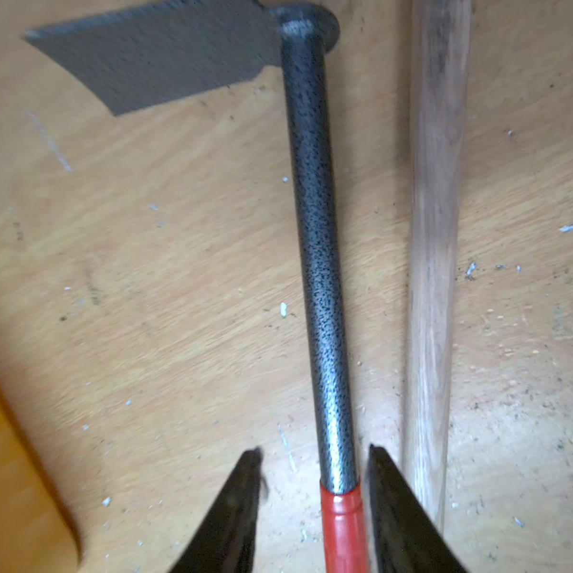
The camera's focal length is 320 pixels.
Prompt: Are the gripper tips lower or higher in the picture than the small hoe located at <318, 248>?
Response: lower

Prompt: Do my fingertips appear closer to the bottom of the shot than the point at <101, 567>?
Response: no

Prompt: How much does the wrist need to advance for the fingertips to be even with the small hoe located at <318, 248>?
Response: 93 mm

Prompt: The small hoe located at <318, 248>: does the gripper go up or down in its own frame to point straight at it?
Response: up

